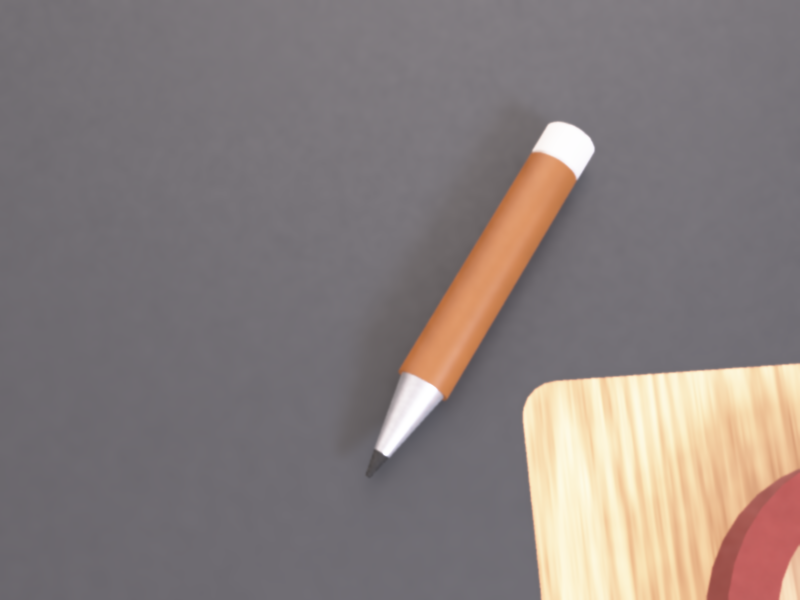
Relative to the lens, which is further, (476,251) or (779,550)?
(476,251)

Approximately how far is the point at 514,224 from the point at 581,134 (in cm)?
3.8

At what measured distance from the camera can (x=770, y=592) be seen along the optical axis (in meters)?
0.324

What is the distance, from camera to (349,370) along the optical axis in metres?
0.366

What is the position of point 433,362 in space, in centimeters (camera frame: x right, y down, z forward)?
(1.0, 1.9, 34.9)

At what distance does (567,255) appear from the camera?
37.7 cm

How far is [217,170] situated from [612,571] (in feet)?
0.595

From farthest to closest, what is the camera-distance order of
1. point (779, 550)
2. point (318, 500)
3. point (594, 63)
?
1. point (594, 63)
2. point (318, 500)
3. point (779, 550)

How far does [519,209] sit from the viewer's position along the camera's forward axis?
0.363 m

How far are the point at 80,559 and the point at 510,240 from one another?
16.4cm

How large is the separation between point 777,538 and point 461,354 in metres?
0.106

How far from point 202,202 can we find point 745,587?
20.7 centimetres

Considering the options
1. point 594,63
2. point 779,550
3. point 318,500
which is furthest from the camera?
point 594,63

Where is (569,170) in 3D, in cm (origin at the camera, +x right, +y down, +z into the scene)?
(5.4, -4.2, 36.9)

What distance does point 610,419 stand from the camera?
0.362 metres

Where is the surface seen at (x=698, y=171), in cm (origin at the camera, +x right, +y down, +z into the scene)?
(10.0, -4.3, 38.5)

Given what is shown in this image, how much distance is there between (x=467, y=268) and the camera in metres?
0.360

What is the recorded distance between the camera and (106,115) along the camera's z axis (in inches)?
15.35

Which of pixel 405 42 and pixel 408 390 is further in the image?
pixel 405 42

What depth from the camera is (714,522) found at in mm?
353

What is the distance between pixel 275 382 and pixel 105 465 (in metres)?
0.058

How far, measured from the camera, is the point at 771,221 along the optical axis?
0.381m

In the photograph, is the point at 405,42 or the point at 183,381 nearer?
the point at 183,381
